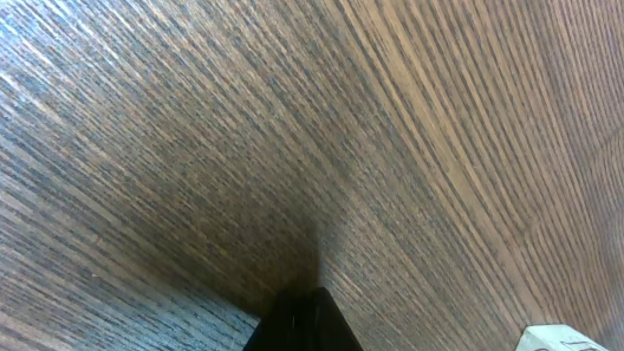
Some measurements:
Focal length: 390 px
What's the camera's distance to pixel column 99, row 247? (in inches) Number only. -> 2.9
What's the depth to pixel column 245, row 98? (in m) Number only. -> 0.078
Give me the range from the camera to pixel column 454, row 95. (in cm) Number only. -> 10.2
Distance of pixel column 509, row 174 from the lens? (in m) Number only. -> 0.120
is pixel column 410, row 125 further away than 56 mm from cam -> Yes
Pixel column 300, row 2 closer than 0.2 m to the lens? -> Yes
